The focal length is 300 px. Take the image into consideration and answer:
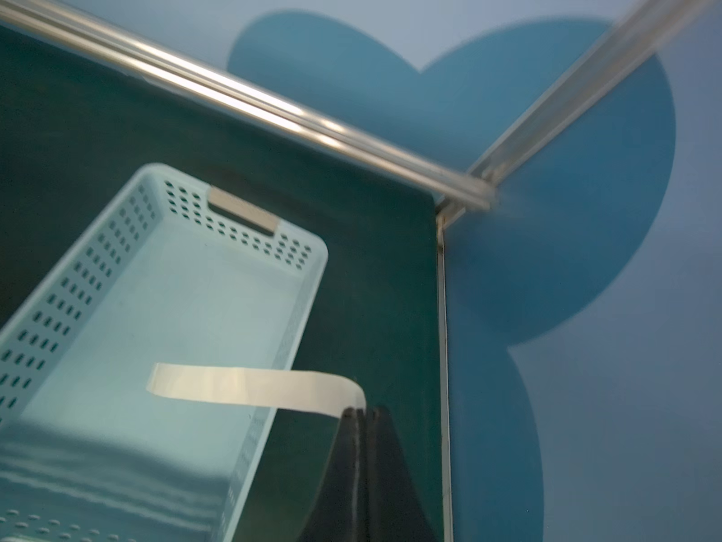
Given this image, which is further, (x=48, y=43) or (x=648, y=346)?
(x=48, y=43)

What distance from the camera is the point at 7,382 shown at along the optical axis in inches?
9.49

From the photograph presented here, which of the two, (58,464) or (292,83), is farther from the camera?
(292,83)

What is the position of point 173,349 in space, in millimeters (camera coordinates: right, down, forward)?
(-208, 81, 334)

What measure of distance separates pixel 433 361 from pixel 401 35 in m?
0.407

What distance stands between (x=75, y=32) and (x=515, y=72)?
21.80 inches

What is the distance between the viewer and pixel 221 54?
396 mm

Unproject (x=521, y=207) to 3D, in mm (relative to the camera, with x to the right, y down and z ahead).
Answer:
(215, -81, 413)

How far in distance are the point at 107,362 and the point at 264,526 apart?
0.733ft

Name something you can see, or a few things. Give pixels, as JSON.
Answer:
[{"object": "thin pale strip", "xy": [256, 385]}]

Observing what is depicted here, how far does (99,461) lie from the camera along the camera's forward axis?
0.281 m

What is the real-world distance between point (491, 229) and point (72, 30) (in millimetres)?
612

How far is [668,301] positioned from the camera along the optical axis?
253 millimetres

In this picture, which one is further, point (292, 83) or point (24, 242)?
point (292, 83)

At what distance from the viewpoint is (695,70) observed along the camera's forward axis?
269 mm

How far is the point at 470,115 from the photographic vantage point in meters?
0.426

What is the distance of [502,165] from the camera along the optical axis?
1.520ft

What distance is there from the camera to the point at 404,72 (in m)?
0.382
